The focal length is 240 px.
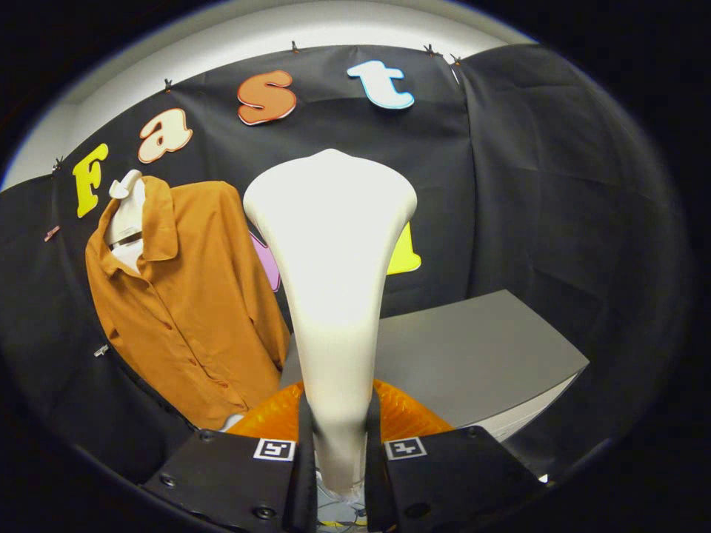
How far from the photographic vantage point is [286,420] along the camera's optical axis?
0.270ft

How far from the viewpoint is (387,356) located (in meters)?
0.39

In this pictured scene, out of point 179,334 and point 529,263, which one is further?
point 529,263

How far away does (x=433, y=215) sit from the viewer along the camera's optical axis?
2.596 feet

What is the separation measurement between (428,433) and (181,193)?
16.76 inches

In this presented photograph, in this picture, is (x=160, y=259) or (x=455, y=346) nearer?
(x=160, y=259)

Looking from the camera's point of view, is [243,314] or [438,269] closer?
[243,314]

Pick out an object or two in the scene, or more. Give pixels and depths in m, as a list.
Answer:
- garment steamer (329, 282): 0.106 m
- counter (478, 354): 0.340 m
- orange shirt (188, 296): 0.316 m

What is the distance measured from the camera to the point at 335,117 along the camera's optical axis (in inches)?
24.26

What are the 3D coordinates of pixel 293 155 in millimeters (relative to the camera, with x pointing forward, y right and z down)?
(647, -182, -390)

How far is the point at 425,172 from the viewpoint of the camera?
730 mm

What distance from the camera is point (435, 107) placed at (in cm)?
63.4

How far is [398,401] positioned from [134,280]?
0.44 metres

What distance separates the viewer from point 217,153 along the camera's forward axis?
1.931 feet

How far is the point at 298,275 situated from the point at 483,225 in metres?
0.87

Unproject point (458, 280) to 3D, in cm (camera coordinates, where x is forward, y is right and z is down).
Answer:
(90.9, 41.1, 5.9)

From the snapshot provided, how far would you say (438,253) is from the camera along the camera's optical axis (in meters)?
0.85

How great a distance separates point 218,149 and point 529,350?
0.96 m
